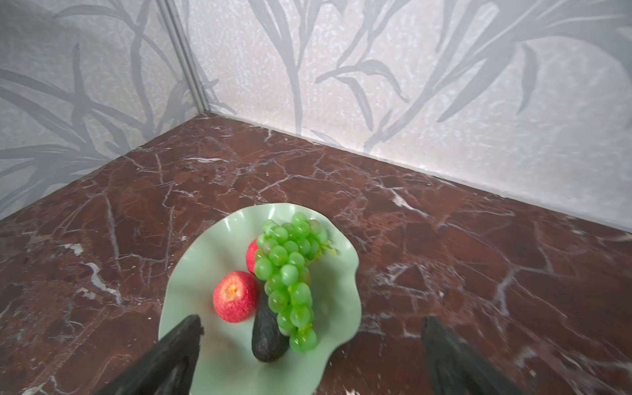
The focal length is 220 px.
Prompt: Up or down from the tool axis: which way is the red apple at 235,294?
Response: Down.

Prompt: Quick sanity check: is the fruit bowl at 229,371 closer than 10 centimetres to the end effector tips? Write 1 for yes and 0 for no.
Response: 0

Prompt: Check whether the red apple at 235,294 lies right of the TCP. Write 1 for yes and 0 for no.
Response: 0

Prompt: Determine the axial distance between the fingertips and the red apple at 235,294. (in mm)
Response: Around 124 millimetres.

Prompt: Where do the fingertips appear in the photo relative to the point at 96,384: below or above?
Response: Above.

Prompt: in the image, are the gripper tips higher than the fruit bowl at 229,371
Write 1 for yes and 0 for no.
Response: 1.

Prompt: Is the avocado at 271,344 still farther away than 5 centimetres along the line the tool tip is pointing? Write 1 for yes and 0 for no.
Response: 1

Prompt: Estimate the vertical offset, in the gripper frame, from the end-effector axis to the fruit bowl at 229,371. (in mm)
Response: 173 millimetres down.

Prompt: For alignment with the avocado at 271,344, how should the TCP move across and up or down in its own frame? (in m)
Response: 0.04 metres to the left and 0.14 metres down.

